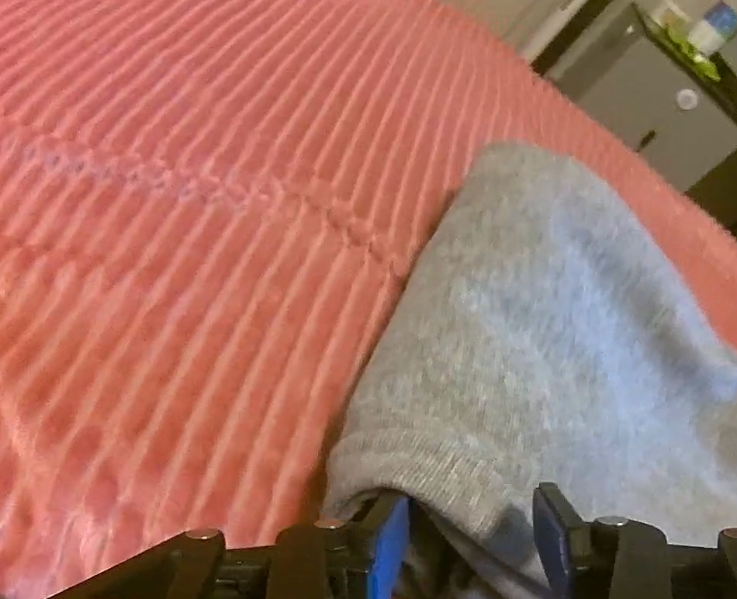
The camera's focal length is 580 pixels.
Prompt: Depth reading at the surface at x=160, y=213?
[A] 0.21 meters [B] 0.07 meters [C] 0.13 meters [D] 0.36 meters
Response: A

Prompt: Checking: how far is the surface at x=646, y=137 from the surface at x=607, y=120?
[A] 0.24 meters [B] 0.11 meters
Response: B

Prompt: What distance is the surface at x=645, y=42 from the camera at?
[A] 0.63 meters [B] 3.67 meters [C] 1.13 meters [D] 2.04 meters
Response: C

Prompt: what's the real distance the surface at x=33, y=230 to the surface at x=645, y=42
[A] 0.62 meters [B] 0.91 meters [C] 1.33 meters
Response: C

